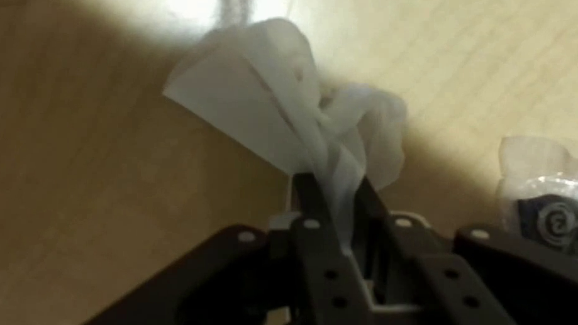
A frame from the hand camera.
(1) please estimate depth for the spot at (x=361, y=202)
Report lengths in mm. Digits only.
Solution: 154
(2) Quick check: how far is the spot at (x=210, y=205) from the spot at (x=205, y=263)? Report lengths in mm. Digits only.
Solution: 68
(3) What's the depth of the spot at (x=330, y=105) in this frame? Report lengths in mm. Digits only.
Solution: 163
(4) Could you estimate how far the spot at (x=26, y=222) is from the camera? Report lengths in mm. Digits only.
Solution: 173
